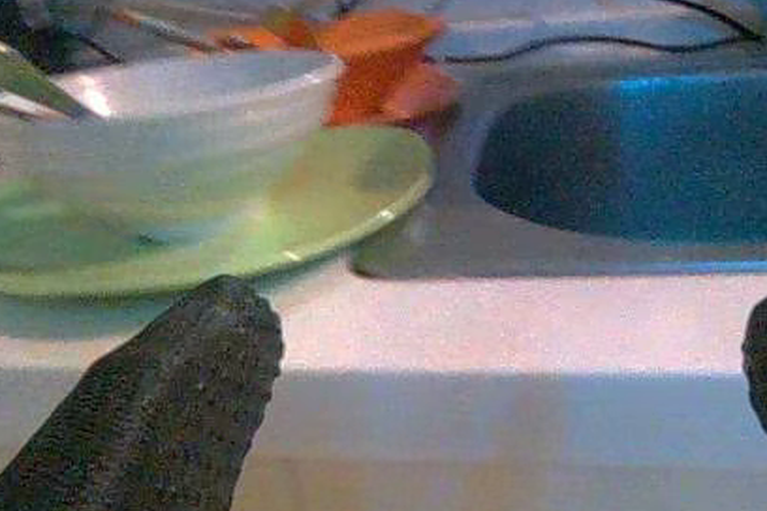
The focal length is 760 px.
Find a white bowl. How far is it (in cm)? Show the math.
Pixel: (190, 139)
Opposite edges: (5, 163), (305, 137)
Size in pixels = √((305 − 5)² + (163 − 137)²) = 301 px
Actual size ≈ 12.0 cm
Distance from the camera = focal length × actual size ÷ size in pixels = 760 × 12.0 ÷ 301 = 30.3 cm
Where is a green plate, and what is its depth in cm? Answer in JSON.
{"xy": [358, 177], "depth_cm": 39.4}
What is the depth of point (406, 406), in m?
0.244
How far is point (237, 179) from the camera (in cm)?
32.3
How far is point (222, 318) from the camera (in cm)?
8.9
